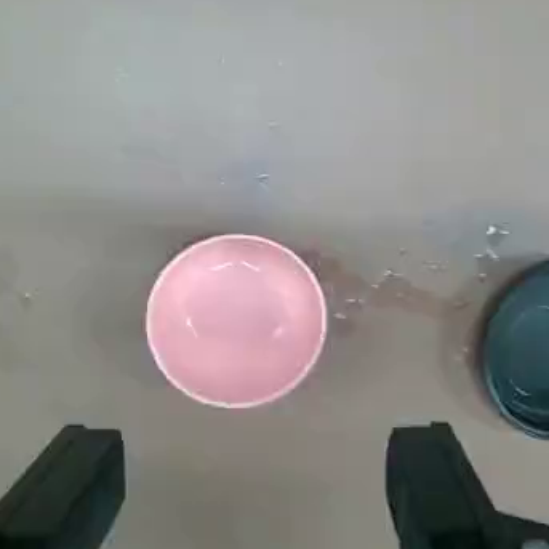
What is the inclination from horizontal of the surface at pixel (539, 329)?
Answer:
1 deg.
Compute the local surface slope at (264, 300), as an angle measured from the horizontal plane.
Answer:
7 deg.
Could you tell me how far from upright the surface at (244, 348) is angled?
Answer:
66 deg.
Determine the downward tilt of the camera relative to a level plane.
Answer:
77 deg.
